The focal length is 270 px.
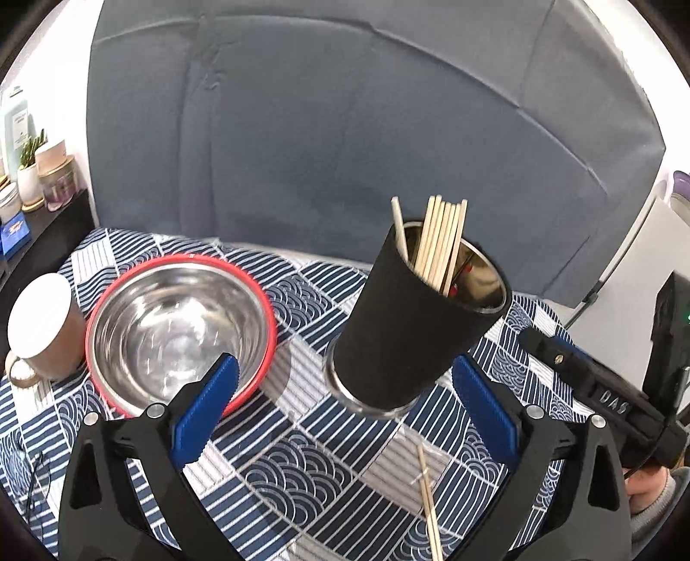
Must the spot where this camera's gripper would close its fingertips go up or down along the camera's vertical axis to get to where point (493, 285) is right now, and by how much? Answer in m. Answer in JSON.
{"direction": "up", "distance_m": 0.031}

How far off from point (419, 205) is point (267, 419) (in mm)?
316

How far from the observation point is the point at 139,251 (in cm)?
29.4

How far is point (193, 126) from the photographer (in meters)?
0.238

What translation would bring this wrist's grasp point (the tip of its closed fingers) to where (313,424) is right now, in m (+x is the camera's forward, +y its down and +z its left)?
(0.089, 0.098, 0.027)

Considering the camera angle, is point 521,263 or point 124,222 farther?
point 521,263

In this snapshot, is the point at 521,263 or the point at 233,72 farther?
the point at 521,263

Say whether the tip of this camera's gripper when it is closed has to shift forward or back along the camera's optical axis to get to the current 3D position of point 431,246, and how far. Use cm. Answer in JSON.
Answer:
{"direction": "forward", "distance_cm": 8.4}

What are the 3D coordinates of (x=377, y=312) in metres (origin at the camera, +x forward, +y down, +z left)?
(0.186, 0.022, -0.025)

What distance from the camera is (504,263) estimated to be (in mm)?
435

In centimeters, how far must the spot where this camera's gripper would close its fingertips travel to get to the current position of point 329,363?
14.9

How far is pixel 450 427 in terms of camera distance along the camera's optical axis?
0.816ft

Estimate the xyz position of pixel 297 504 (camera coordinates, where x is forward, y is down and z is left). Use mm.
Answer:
(160, 184, 38)

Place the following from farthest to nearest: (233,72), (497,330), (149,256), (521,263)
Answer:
(521,263) → (497,330) → (149,256) → (233,72)

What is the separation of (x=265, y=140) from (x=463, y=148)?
0.244 m

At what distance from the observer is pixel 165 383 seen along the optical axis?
0.187 meters

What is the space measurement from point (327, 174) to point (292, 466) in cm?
31.3

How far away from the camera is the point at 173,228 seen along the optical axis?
329mm

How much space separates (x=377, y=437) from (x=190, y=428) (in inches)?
8.31

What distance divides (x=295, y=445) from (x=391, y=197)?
30.6cm

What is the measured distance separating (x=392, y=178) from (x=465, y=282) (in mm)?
163

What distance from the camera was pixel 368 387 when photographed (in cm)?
22.2

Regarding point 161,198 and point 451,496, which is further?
point 161,198

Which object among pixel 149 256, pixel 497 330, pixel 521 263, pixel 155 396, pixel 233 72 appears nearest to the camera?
pixel 155 396

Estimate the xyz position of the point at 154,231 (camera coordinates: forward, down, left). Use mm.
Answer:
(327, -75, 288)

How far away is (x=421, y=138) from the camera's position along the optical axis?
0.908 feet

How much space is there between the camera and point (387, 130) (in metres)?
0.268
